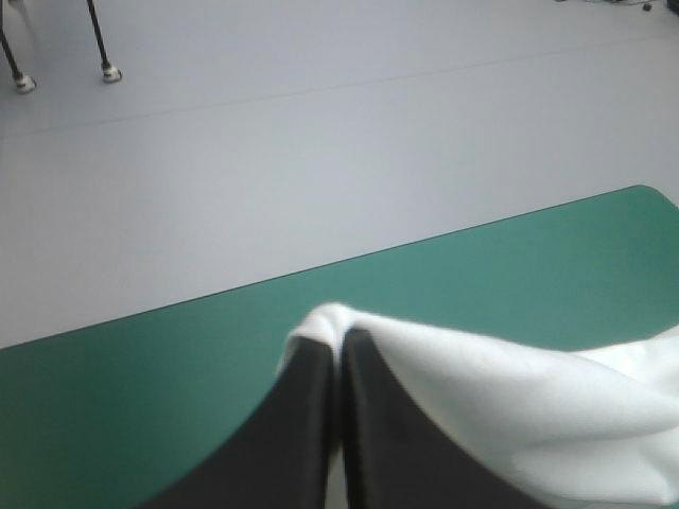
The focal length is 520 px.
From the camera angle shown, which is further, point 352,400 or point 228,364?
point 228,364

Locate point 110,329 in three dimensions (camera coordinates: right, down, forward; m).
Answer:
(-0.263, 0.119, 0.619)

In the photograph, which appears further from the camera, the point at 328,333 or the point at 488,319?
the point at 488,319

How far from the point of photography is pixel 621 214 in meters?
0.812

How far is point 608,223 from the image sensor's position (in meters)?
0.797

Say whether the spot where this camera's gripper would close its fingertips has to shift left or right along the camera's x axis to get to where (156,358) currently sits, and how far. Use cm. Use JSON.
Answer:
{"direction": "left", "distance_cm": 20.4}

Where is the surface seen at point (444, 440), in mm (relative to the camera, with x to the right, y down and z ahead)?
(15, 30, 73)

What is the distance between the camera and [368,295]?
2.223 ft

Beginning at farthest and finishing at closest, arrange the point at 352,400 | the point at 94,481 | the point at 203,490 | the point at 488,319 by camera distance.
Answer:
the point at 488,319, the point at 94,481, the point at 352,400, the point at 203,490

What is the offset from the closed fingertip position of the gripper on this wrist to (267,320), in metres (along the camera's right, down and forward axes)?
(-0.084, 0.082, 0.523)

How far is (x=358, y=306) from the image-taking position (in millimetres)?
665

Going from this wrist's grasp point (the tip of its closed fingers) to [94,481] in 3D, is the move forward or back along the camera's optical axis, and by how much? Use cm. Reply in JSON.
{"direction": "forward", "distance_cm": 38.7}

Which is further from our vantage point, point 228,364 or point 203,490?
point 228,364

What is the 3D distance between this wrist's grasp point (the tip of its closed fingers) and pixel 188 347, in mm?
530

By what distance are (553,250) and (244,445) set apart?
748mm

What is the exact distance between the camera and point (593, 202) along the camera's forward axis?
2.715ft

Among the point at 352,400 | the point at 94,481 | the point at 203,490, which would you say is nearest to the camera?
the point at 203,490

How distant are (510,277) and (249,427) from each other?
0.680 meters

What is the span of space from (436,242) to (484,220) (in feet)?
0.276

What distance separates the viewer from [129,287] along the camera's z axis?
646 mm

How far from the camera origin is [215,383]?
583 millimetres

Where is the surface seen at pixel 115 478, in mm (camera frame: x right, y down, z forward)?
(-212, 242, 510)

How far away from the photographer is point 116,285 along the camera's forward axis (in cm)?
64.7

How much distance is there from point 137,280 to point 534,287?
511 millimetres

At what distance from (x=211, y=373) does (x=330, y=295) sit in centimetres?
17.5

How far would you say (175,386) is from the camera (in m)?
0.577

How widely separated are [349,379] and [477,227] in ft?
2.313
